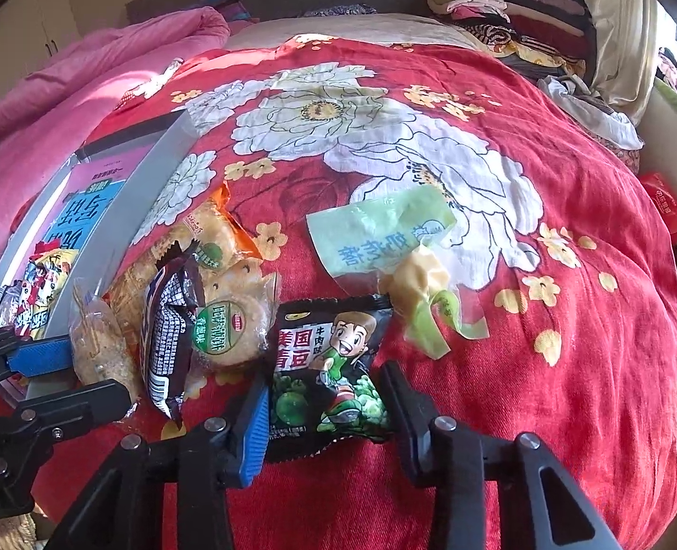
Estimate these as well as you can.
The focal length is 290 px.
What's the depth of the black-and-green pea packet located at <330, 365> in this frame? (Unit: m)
0.097 meters
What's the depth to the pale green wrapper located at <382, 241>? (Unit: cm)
14.5 centimeters
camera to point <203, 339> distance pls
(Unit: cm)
11.0 centimeters
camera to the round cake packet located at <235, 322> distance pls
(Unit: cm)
11.6 centimeters
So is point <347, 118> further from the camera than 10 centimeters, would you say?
Yes
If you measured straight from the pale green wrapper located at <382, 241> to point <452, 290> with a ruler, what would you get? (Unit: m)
0.044 meters
